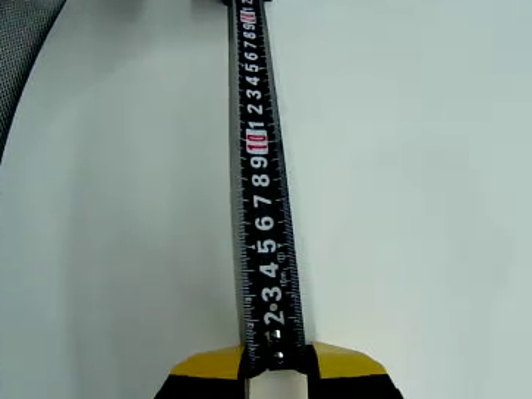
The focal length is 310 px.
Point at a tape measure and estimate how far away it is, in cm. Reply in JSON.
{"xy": [268, 283], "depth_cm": 12.2}
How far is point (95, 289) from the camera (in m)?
0.136
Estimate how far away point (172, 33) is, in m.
0.190
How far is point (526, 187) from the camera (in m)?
0.145
